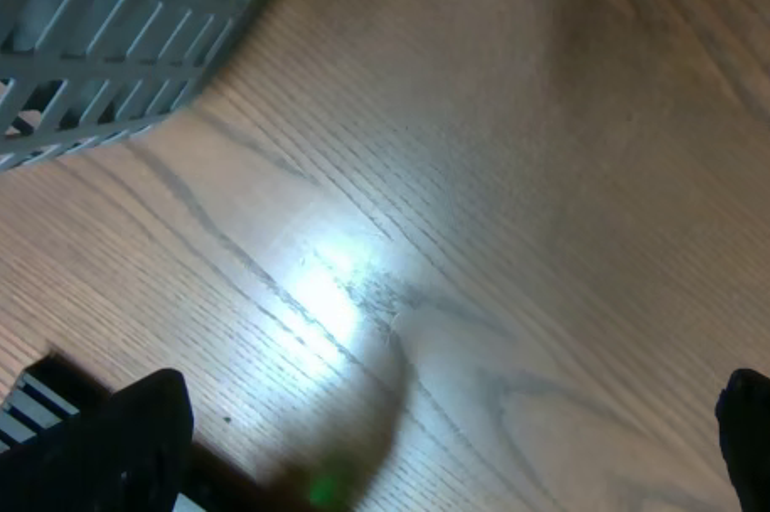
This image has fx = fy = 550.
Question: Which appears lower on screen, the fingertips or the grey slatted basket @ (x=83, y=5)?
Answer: the fingertips

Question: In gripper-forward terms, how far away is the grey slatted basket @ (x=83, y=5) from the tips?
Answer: about 4.2 in

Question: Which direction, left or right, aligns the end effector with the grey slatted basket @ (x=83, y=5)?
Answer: left

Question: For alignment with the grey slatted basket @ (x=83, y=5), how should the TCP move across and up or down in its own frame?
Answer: left 4.4 in, up 2.2 in

